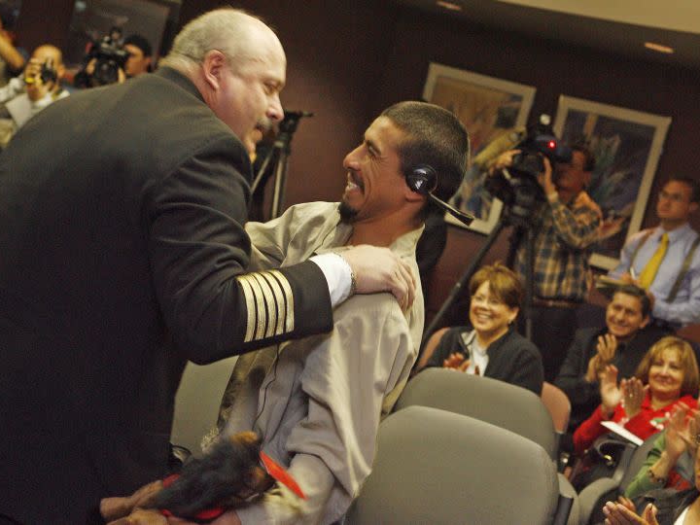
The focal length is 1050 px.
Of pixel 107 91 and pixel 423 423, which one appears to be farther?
pixel 423 423

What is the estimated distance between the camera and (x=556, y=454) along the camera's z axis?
3432 mm

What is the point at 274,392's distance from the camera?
1.61 meters

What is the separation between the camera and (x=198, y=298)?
1.38m

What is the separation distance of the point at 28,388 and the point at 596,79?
7.22 metres

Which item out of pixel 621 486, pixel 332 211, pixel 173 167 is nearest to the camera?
pixel 173 167

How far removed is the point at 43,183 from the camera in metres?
1.50

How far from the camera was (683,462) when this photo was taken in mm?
3340

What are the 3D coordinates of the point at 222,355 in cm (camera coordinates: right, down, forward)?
(-17, 13, 142)

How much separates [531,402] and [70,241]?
2.08m

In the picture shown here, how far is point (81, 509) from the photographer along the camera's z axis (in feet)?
4.98

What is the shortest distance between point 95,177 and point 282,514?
54 centimetres

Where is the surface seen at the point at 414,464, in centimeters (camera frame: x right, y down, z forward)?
(13, 42, 218)

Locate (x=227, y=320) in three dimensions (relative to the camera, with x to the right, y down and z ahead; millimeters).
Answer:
(-163, 77, 1387)

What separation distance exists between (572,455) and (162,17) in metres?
4.98

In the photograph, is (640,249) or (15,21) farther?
(15,21)

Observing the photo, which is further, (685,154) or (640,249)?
(685,154)

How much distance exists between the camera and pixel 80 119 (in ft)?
5.07

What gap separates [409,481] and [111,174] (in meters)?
1.01

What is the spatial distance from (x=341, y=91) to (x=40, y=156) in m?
7.03

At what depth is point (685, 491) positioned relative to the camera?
9.88 feet

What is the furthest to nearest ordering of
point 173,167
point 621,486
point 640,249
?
point 640,249 > point 621,486 > point 173,167

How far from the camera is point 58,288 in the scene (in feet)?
4.87
